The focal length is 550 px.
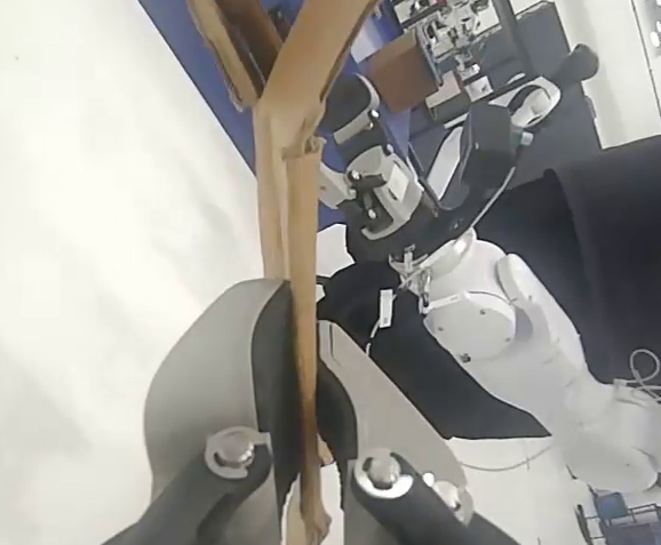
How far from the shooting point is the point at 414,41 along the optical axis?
2.715 ft

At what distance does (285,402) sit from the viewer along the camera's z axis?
0.112m

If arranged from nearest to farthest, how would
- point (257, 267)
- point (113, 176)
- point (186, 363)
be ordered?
1. point (186, 363)
2. point (113, 176)
3. point (257, 267)

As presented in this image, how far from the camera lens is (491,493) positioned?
3809 millimetres

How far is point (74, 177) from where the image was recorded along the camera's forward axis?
398 millimetres

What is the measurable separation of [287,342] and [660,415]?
25.49 inches

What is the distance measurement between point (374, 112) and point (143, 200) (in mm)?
207

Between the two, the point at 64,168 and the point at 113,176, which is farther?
the point at 113,176

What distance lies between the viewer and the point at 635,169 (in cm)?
70.8

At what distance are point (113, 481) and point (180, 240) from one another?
8.92 inches

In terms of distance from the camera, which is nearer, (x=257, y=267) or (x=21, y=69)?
(x=21, y=69)

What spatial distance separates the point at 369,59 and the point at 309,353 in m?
0.852

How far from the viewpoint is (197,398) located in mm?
98

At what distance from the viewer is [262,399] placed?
10.1 centimetres

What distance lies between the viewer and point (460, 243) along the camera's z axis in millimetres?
481

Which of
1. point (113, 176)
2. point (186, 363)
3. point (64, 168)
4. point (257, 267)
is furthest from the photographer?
point (257, 267)

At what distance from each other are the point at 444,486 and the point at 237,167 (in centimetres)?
58.9

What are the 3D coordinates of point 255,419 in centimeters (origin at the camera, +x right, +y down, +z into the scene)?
(-1.3, 2.6, 9.5)

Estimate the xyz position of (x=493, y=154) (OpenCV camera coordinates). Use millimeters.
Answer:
(115, -82, 400)

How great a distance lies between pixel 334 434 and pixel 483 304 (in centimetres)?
41.6

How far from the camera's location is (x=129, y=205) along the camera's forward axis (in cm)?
44.0

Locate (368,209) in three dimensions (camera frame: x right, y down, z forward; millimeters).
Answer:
(31, -50, 450)

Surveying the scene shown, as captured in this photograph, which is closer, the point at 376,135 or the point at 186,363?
the point at 186,363
